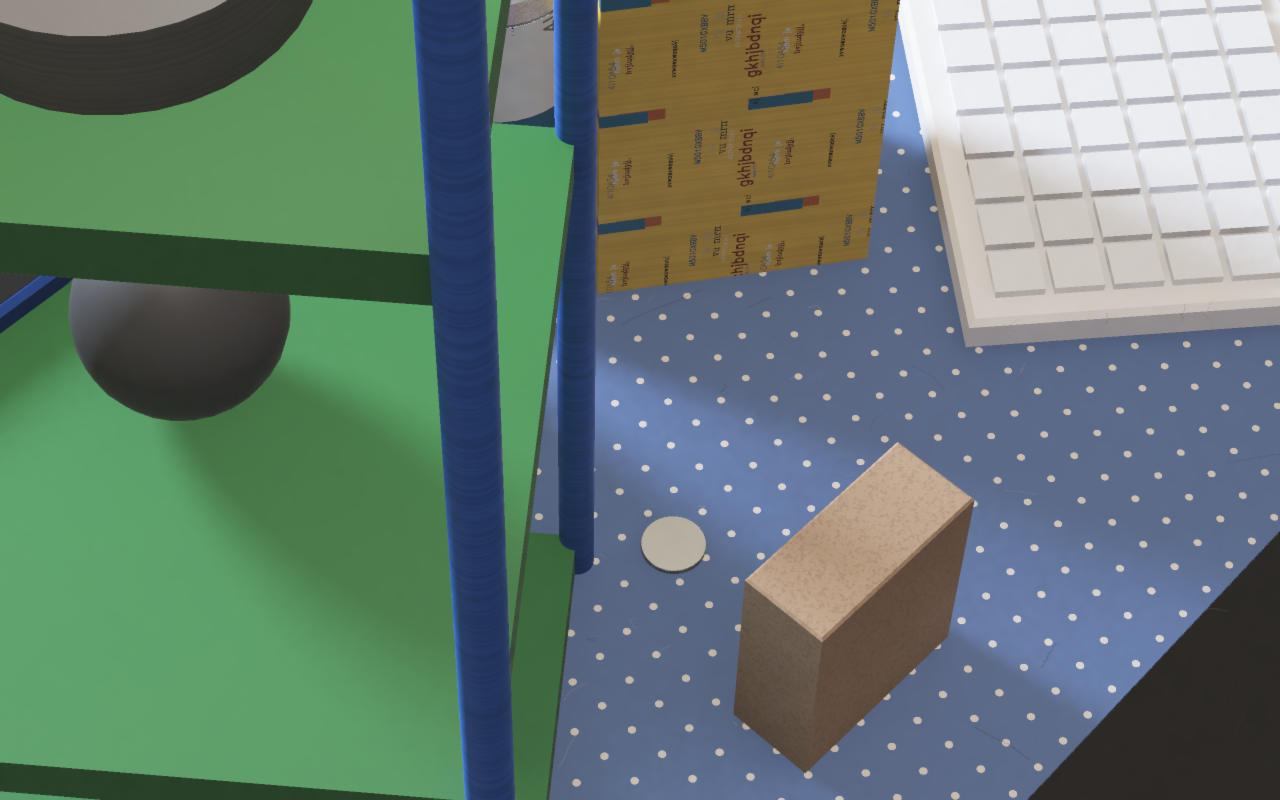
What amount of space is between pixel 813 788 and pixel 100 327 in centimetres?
29.0

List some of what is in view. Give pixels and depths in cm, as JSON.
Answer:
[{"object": "box", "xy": [850, 606], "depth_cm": 78.8}]

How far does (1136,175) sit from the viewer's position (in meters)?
0.953

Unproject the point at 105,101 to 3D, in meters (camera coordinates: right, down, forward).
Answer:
(-0.087, -0.049, 0.480)

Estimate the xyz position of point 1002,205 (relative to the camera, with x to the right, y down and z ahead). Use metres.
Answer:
(0.116, -0.062, 0.944)

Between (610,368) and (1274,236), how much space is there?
0.217 metres

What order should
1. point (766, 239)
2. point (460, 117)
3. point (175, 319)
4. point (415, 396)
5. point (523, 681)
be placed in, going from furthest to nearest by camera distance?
point (766, 239), point (523, 681), point (415, 396), point (175, 319), point (460, 117)

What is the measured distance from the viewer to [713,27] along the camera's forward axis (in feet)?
2.784

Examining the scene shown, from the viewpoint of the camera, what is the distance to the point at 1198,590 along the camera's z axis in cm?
88.1

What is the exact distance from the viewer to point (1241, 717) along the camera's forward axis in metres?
1.675

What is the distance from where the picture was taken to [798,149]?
900mm

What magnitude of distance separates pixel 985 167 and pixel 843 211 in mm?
56

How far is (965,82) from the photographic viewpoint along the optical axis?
3.198 feet

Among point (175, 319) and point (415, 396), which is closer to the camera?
point (175, 319)

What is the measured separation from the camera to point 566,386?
804 mm

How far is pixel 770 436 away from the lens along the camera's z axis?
91.1 centimetres

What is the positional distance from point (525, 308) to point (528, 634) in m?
0.184

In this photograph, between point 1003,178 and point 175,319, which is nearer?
point 175,319
